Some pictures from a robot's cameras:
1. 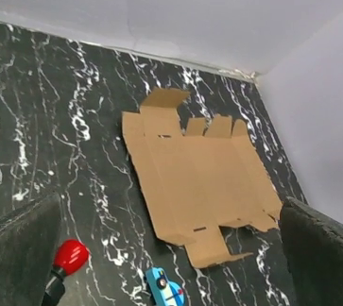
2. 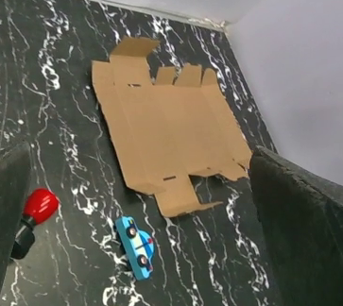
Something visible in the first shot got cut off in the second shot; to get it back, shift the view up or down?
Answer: up
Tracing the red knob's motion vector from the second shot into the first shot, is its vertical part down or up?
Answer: down
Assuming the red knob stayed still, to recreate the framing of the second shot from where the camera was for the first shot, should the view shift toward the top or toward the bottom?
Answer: toward the bottom
